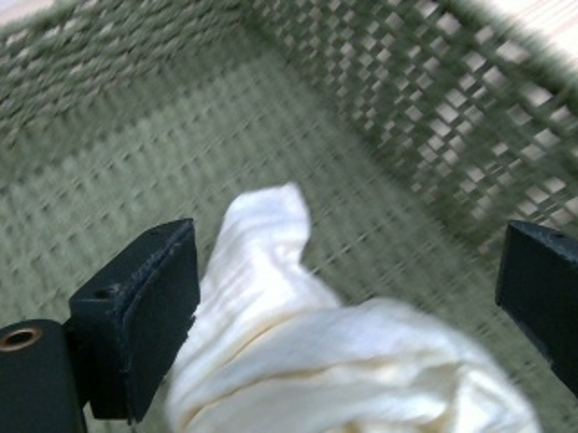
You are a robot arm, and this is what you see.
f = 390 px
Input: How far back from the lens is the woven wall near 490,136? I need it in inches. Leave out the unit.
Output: 5.5
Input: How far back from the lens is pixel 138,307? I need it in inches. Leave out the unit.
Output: 2.8
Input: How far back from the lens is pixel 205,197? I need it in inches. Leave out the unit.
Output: 9.3
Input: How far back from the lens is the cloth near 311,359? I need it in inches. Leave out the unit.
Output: 6.3
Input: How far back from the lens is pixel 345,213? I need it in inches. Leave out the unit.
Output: 8.8
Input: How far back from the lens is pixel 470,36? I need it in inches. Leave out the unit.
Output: 4.8
